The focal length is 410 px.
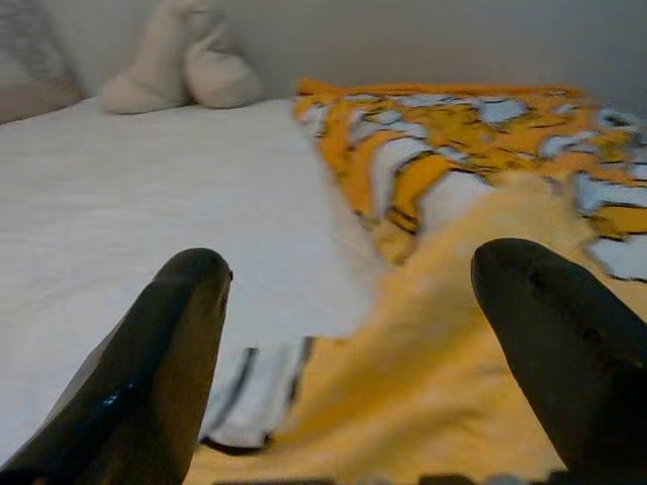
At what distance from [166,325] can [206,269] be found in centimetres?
2.3

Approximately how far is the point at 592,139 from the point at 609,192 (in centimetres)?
22.1

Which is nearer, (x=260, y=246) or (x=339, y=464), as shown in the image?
(x=339, y=464)

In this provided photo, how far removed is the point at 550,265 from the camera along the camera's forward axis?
0.268 ft

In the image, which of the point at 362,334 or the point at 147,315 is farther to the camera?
the point at 362,334

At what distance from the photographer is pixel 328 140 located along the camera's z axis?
29.04 inches

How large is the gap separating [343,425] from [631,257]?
1.069 feet

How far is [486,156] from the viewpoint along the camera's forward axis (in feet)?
2.225

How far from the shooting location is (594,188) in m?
0.491

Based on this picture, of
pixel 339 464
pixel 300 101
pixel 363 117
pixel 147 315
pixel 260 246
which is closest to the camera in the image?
pixel 147 315

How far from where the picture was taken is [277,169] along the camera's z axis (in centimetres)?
70.2

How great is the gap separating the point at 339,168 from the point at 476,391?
484 mm

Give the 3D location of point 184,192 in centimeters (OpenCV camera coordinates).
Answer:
(-21.3, -7.8, 63.6)

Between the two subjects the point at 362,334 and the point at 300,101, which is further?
the point at 300,101

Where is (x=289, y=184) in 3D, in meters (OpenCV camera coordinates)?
(-0.050, -0.090, 0.639)

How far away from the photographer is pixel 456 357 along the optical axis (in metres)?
0.201

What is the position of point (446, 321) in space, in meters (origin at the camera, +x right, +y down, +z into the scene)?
(0.062, 0.039, 0.204)

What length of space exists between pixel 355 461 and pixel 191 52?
1220 millimetres

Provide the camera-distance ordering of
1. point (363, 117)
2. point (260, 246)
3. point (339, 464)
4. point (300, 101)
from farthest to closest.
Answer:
point (300, 101), point (363, 117), point (260, 246), point (339, 464)

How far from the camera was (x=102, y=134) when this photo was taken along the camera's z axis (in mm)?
983

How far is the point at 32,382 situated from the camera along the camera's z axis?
31.7 centimetres

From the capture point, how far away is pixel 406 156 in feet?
1.353
